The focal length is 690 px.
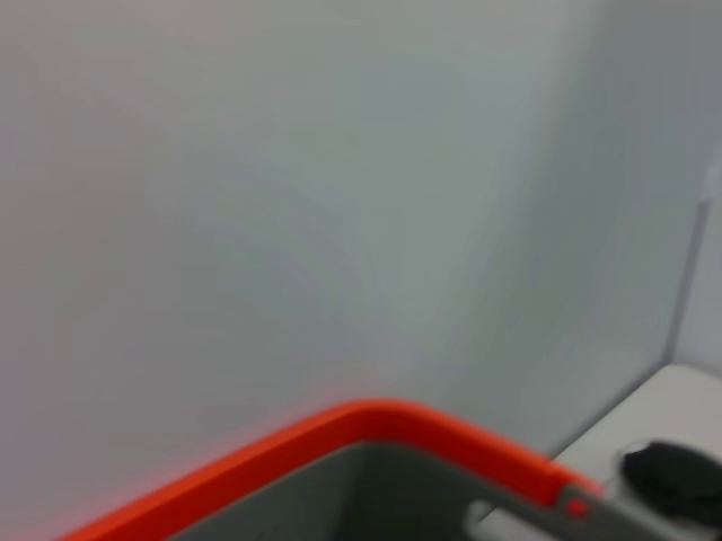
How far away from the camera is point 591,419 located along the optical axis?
709 mm

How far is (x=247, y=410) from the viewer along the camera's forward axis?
0.342 metres

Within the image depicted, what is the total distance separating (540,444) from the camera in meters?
0.631

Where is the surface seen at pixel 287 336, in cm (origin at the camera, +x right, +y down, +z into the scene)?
(-3.3, 3.1, 34.6)

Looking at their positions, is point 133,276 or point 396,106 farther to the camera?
point 396,106

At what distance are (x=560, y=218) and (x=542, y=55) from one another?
13.6 centimetres

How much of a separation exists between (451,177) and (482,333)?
136 mm

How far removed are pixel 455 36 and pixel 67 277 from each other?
0.768 feet

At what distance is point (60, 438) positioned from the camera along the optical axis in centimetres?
27.2

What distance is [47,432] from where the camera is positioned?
0.267 meters

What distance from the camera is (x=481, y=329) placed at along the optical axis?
1.606 feet

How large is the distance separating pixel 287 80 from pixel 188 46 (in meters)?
0.050

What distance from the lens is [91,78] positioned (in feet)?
0.780

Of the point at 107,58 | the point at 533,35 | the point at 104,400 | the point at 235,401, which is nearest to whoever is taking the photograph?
the point at 107,58

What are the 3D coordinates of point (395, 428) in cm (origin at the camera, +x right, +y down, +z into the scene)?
(2.4, 8.8, 39.0)

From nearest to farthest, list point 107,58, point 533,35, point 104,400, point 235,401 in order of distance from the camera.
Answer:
point 107,58 → point 104,400 → point 235,401 → point 533,35

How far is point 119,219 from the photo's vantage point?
260mm

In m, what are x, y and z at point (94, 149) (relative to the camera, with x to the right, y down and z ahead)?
(-0.092, -0.044, 0.246)

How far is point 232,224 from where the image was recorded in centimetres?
30.0

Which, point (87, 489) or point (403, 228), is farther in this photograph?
point (403, 228)

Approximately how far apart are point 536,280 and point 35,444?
0.378m

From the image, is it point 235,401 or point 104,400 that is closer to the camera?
point 104,400

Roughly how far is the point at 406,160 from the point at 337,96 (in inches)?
2.57
